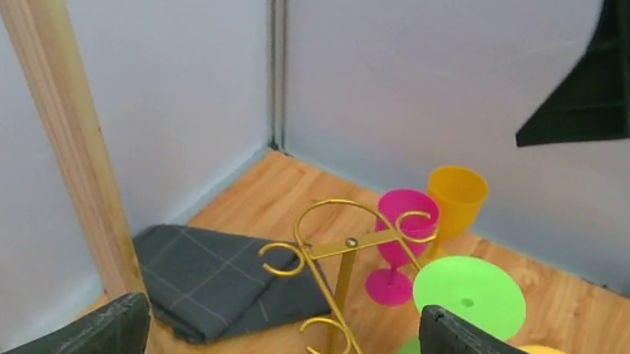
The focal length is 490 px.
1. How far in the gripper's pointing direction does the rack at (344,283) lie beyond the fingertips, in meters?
About 0.160 m along the axis.
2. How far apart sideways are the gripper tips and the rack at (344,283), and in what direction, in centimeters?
Close to 4.9 cm right.
